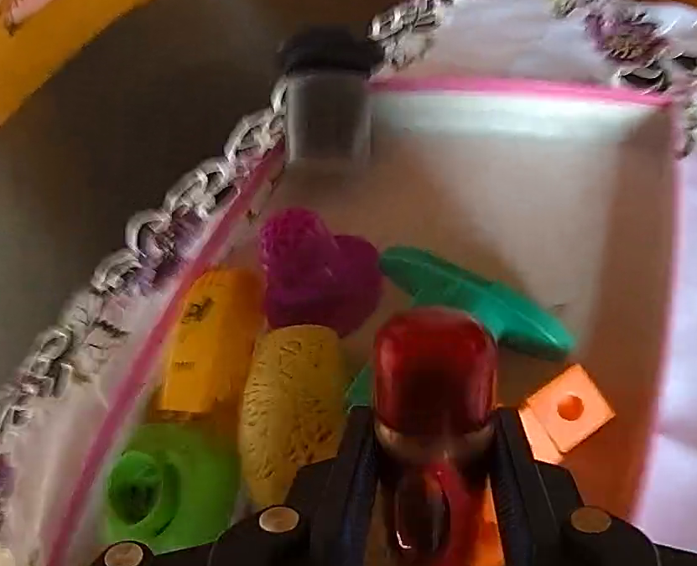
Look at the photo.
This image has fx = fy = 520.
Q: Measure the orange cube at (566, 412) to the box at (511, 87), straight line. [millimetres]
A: 162 mm
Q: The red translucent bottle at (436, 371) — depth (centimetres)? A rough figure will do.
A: 11 cm
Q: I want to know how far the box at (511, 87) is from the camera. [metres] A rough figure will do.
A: 0.23 m
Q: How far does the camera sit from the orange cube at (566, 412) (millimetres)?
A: 139 mm
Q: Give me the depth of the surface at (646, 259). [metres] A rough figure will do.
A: 0.18 m
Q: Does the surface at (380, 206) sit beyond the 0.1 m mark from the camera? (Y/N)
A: Y
